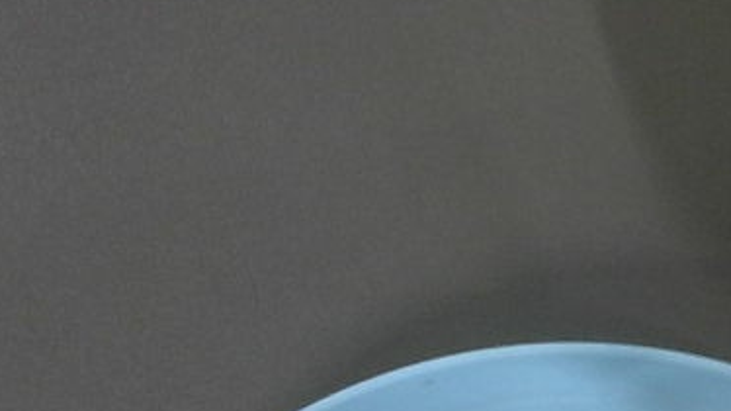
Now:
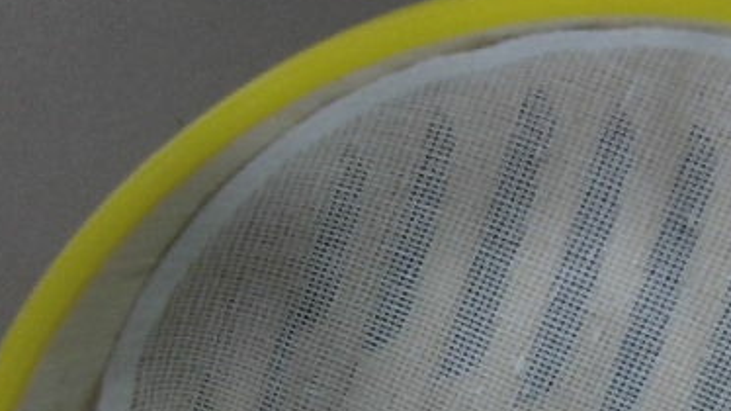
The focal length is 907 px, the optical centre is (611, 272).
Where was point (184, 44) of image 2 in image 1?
out of view
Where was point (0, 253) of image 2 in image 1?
out of view
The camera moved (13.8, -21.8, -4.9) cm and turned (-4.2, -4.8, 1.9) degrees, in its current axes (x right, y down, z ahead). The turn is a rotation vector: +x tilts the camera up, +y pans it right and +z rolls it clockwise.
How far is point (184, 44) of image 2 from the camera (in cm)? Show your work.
In image 1: out of view, so can't triangulate
Estimated depth ≈ 19.3 cm
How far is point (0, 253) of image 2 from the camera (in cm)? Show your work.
In image 1: out of view, so can't triangulate
Estimated depth ≈ 20.0 cm
